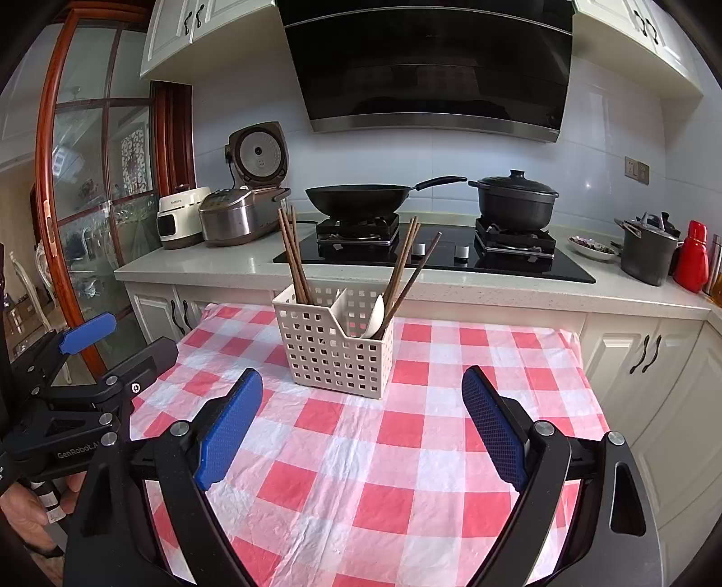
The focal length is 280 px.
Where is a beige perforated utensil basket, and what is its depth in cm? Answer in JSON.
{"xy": [324, 351], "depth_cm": 37.0}
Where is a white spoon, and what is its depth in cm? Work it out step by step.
Position in the image: (377, 314)
Endpoints: (367, 338), (383, 302)
Apparent span = √((383 − 367)² + (338 − 302)²) = 39 px
Actual span ≈ 5.1 cm
Distance = focal length × actual span ÷ apparent span = 280 × 5.1 ÷ 39 = 36.6 cm
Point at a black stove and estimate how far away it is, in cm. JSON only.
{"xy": [500, 251], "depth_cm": 66.4}
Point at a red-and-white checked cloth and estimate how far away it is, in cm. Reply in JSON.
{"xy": [339, 490], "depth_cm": 25.6}
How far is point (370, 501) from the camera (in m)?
0.242
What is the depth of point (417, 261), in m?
0.611
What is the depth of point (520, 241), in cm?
64.4
